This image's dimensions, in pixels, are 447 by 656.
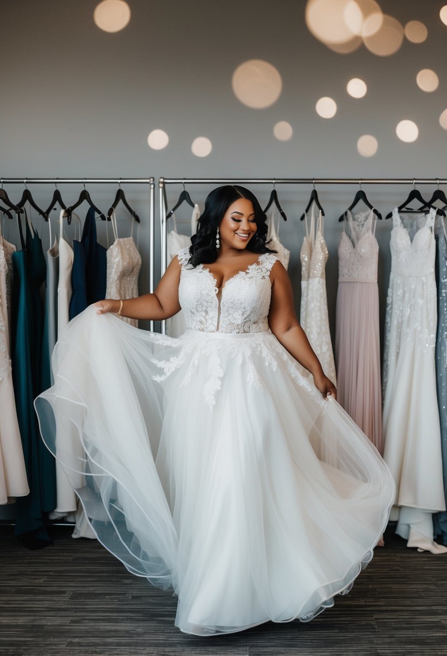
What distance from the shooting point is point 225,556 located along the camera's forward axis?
2.23 metres

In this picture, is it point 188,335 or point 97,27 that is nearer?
point 188,335

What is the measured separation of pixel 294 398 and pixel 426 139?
2.28 m

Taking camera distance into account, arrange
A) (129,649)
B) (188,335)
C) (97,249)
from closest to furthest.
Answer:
(129,649), (188,335), (97,249)

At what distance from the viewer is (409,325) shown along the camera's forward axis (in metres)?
3.47

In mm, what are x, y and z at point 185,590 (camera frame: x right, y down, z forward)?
(-146, 1001, 2289)

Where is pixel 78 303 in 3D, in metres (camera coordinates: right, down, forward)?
(-0.81, -0.14, 3.36)

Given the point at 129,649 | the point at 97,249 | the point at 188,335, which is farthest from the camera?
the point at 97,249

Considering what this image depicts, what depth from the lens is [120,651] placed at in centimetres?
225

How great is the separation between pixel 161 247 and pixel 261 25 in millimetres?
1593

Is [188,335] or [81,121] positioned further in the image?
[81,121]

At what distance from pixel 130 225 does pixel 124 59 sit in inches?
41.8

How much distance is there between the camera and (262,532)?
2277mm

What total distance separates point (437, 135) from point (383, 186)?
0.51m

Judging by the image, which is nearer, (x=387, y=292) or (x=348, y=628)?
(x=348, y=628)

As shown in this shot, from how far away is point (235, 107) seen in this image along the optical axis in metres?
3.91

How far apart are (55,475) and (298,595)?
1707 millimetres

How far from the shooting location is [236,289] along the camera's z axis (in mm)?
2652

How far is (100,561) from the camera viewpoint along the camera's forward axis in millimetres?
3127

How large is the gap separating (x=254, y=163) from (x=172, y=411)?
2.00 m

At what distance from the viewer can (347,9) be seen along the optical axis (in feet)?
12.9

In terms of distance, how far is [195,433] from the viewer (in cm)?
248

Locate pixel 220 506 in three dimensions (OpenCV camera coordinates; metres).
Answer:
(-0.01, 0.68, 2.28)
